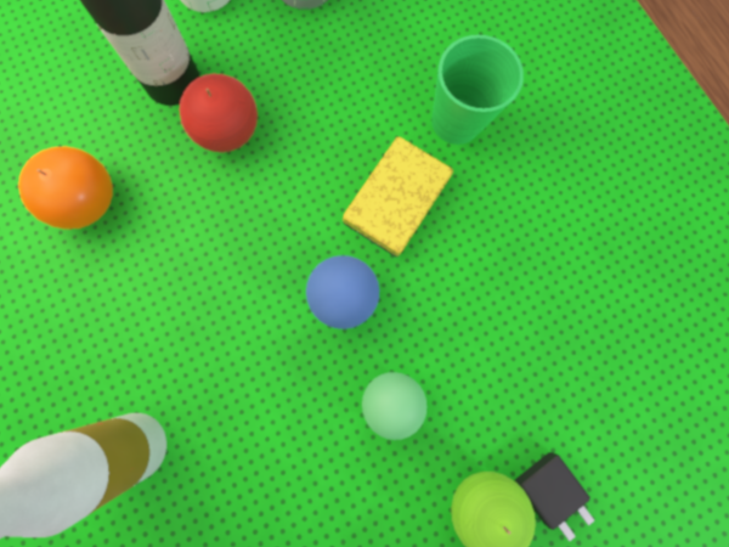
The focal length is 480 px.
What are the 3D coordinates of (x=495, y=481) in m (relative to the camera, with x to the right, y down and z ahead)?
(0.107, 0.171, 0.411)

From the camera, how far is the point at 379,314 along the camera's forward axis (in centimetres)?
47.5

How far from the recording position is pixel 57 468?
0.290 meters

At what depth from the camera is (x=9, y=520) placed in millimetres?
251

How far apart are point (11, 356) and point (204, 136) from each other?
10.99 inches

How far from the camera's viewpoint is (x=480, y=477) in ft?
1.377

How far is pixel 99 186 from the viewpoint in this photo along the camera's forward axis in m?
0.431

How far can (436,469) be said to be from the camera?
45.4 centimetres

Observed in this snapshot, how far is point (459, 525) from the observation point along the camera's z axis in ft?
1.331

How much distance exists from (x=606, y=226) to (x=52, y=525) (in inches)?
20.60

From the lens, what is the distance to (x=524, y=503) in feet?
1.322

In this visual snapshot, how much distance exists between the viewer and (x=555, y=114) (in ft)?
1.708

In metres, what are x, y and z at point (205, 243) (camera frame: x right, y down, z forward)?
(-0.160, -0.030, 0.477)

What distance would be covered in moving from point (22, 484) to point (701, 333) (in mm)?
568

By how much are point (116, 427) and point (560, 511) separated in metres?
0.379

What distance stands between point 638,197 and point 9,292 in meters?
0.639

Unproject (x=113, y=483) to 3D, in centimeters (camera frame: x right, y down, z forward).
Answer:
(-17.8, 14.8, 34.0)
